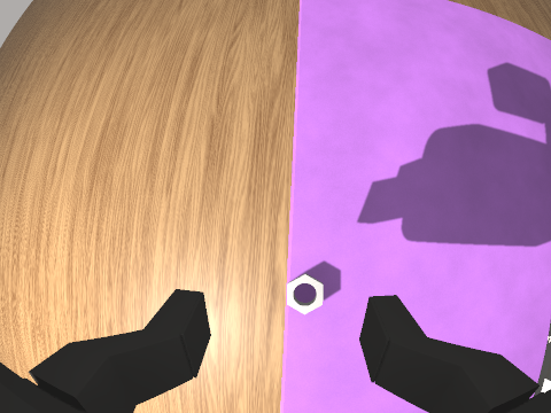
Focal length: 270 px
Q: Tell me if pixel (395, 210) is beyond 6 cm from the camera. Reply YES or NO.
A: YES
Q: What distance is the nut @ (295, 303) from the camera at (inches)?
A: Somewhere near 5.3 in.
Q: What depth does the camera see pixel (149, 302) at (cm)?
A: Its depth is about 82.6 cm.
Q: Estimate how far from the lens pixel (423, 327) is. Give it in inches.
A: It's roughly 5.2 in from the lens.
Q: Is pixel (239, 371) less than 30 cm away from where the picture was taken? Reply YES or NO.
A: NO
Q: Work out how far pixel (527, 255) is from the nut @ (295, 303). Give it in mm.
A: The distance is about 169 mm.
